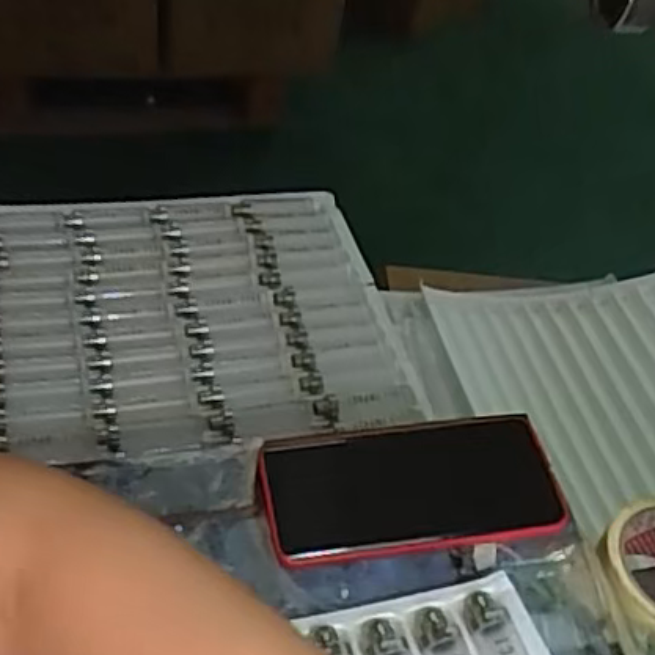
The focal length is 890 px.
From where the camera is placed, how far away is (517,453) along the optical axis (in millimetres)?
509

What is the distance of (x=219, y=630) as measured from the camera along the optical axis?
0.275 m

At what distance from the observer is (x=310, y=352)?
2.590 feet

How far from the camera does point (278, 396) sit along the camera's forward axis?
2.506ft

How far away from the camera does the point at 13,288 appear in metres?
0.808

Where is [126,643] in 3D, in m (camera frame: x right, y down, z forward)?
(-0.063, 0.100, 0.276)

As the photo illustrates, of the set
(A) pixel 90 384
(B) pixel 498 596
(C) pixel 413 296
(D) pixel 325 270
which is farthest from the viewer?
(C) pixel 413 296

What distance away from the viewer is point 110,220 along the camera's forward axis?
89.3cm

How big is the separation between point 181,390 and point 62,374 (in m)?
0.101

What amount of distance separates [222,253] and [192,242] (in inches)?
1.28

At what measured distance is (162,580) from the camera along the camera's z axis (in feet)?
0.919

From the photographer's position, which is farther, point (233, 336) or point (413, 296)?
point (413, 296)

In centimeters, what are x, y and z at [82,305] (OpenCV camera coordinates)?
(-22.3, -2.0, 80.4)

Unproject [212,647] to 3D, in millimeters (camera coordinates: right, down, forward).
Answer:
(-36, 99, 272)

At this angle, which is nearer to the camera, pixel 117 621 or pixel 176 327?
pixel 117 621

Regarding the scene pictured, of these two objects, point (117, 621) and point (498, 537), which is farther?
point (498, 537)

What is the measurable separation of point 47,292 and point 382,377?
1.032ft

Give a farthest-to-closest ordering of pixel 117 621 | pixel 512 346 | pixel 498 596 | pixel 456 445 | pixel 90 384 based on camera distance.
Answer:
pixel 512 346 → pixel 90 384 → pixel 456 445 → pixel 498 596 → pixel 117 621

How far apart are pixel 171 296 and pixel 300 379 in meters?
0.153

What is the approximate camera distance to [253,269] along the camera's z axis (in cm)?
87.9

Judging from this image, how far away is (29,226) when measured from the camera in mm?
867

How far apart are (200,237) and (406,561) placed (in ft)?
1.672
